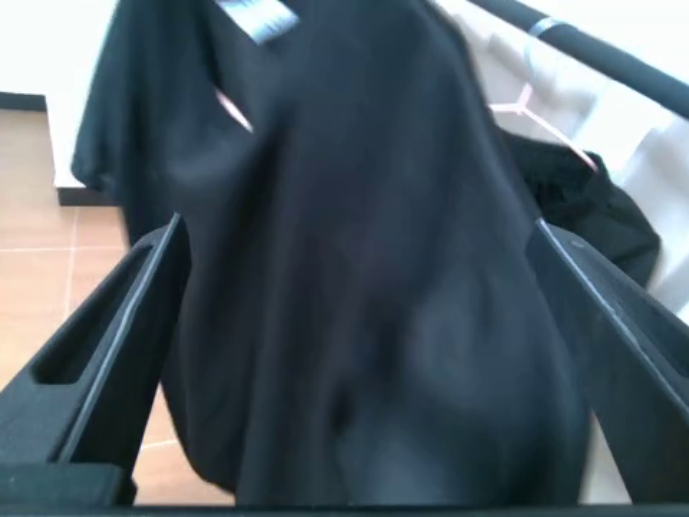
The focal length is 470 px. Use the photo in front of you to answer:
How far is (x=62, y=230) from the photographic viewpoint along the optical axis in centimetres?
168.9

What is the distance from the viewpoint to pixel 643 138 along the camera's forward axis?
0.51m

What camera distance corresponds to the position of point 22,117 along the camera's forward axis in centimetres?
216.4

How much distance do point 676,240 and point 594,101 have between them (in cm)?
18.1

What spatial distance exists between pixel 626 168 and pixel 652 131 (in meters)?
0.05

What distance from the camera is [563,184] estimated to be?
513 mm

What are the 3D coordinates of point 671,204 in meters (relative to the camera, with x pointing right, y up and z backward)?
(0.348, 0.057, -0.503)

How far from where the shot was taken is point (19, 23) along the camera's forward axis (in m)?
1.90

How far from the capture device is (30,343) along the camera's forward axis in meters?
1.31

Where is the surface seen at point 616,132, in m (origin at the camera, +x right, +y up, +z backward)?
(0.310, 0.143, -0.536)

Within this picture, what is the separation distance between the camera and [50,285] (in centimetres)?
149.3

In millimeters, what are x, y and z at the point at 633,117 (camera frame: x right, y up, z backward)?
(316, 155, -514)

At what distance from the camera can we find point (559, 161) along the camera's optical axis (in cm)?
50.7

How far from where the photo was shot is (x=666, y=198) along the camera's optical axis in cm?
50.4
